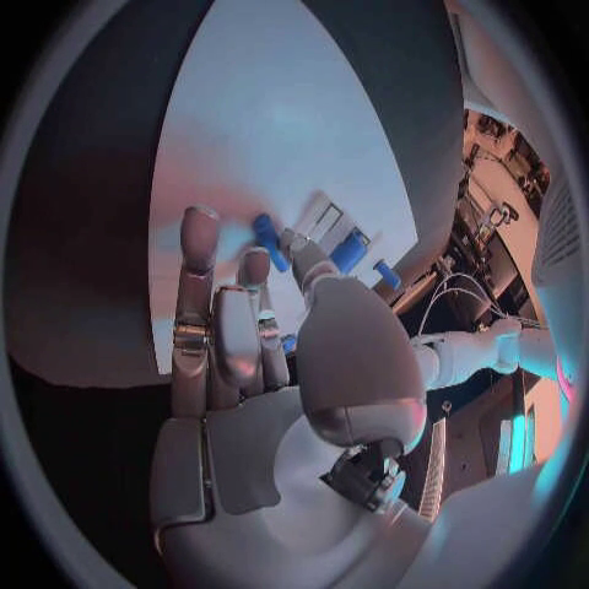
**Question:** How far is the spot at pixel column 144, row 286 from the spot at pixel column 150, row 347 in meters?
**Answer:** 0.116 m.

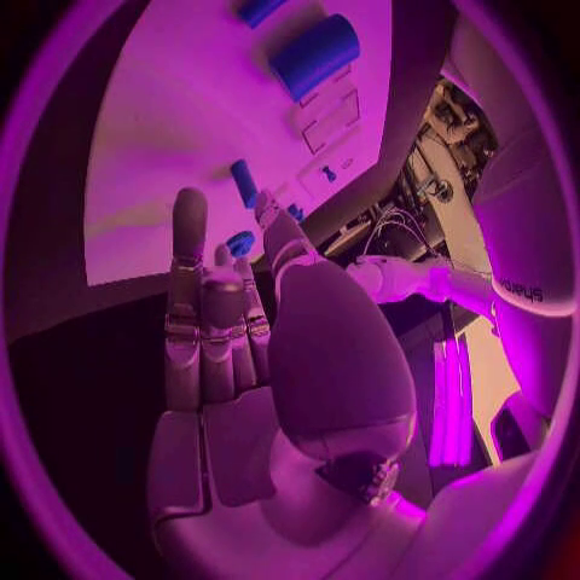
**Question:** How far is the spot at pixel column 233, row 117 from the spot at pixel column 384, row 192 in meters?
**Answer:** 0.696 m.

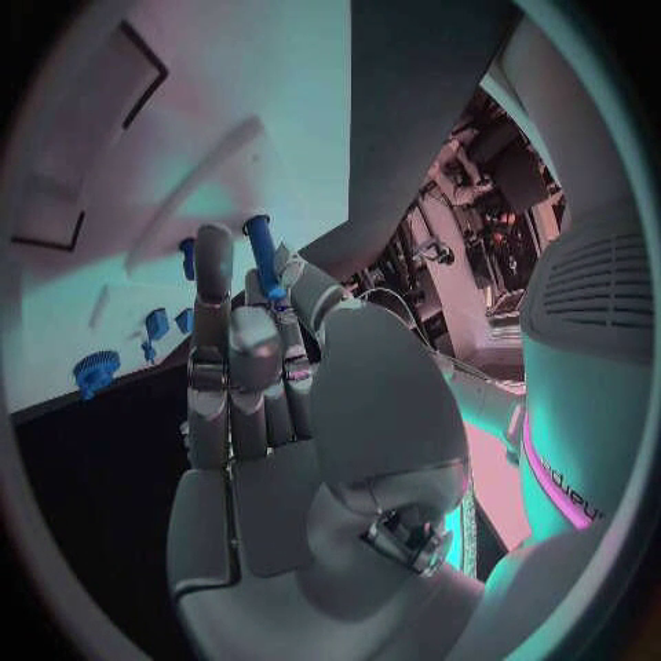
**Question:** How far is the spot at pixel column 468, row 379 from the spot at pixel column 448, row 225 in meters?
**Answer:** 2.929 m.

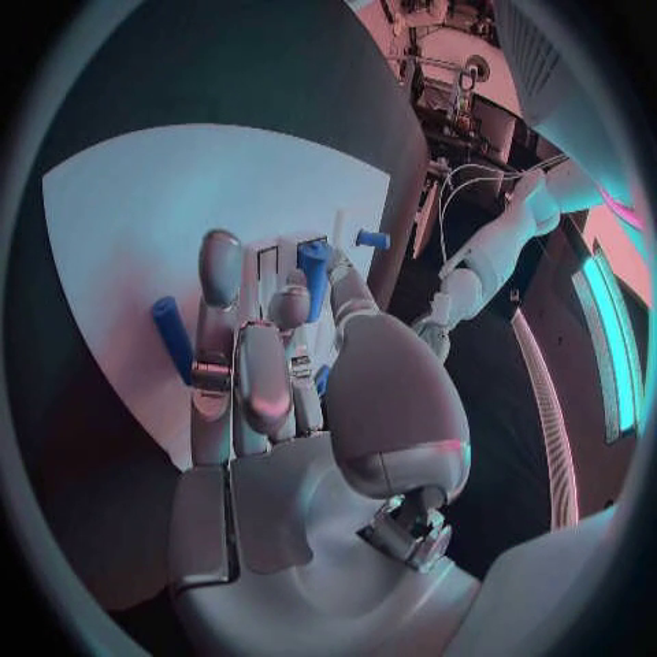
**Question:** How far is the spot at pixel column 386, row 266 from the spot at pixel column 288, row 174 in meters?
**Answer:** 0.406 m.

